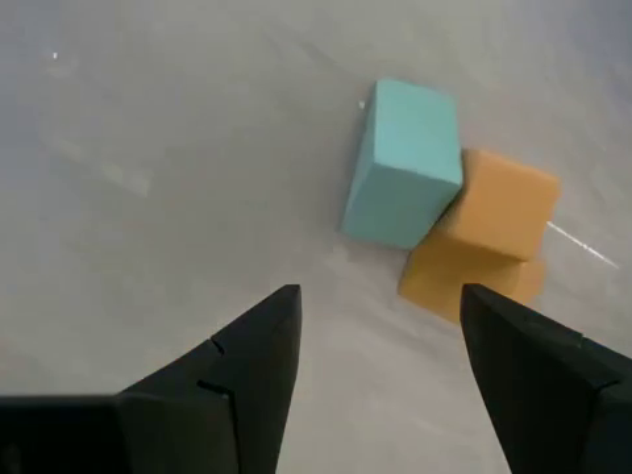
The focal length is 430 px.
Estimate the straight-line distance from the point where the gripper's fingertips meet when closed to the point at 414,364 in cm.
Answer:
8.1

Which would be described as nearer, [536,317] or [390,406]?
[536,317]

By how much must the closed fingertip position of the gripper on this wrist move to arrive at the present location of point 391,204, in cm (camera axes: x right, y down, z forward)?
(0.5, -2.8, 3.0)

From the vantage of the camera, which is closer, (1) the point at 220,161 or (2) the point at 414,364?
(1) the point at 220,161

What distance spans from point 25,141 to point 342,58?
111 millimetres

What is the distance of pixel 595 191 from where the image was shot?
16.6cm

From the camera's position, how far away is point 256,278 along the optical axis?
6.51 inches

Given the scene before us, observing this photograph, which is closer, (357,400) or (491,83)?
(491,83)

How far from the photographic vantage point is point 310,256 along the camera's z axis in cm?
16.5

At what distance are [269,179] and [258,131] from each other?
0.018 m

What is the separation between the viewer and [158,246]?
161 mm

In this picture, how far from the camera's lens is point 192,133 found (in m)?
0.153

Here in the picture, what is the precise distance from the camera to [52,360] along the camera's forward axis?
0.549ft

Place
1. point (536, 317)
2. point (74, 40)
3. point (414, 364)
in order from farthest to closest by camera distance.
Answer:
point (414, 364) > point (74, 40) > point (536, 317)

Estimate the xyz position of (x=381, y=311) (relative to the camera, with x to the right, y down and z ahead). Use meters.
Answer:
(0.026, 0.030, 0.171)

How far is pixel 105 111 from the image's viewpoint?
0.150 m

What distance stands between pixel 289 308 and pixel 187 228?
3.26 inches

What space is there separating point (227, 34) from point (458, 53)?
0.271ft

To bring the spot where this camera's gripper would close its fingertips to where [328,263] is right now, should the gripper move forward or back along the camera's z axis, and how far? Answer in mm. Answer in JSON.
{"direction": "forward", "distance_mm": 58}

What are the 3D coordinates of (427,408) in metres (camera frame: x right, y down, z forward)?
(0.048, 0.074, 0.182)

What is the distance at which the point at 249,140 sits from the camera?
0.155 metres

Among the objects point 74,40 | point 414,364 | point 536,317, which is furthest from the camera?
point 414,364

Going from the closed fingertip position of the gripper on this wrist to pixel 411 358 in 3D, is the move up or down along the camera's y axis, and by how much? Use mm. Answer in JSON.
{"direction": "down", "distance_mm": 33}

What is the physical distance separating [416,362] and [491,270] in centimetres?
5.4

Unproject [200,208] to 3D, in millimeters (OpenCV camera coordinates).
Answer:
(-41, -10, 159)

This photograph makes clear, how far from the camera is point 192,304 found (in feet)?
0.545

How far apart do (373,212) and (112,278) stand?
0.321 ft
